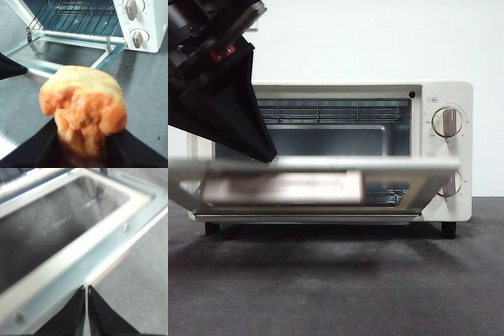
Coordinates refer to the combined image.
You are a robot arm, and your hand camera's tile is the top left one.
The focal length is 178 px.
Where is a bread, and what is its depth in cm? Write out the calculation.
Position in the image: (82, 108)
Edges: (54, 116), (126, 116)
Span in the image = 126 - 54 = 72 px
Actual span ≈ 3.5 cm
Depth = focal length * actual span / span in the image = 178 * 3.5 / 72 = 8.7 cm
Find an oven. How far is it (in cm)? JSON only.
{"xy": [158, 13], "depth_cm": 29.7}
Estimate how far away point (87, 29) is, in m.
0.502
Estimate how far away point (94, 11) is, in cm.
51.4
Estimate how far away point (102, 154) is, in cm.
8.7
